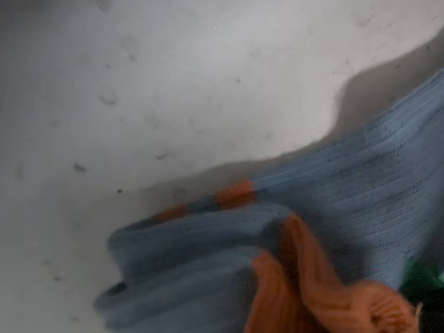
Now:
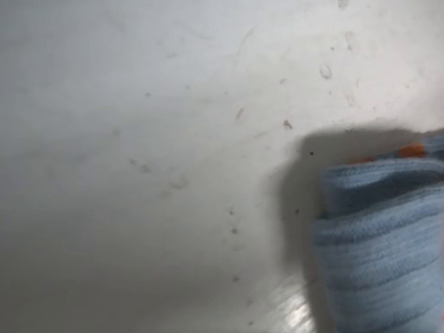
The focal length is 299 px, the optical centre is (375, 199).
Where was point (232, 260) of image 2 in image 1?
[70, 302]
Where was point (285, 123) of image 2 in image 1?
[76, 167]
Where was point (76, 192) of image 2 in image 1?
out of view
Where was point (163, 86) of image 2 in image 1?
out of view
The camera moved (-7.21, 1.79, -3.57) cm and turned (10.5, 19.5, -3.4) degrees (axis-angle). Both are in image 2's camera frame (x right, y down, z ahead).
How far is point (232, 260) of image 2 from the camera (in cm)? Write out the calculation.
In image 1: (70, 302)
Lens distortion: small, but non-square pixels can throw off triangulation
Estimated depth ≈ 8.0 cm
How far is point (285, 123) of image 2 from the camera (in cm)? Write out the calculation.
In image 1: (76, 167)
Lens distortion: small, but non-square pixels can throw off triangulation
Estimated depth ≈ 8.2 cm
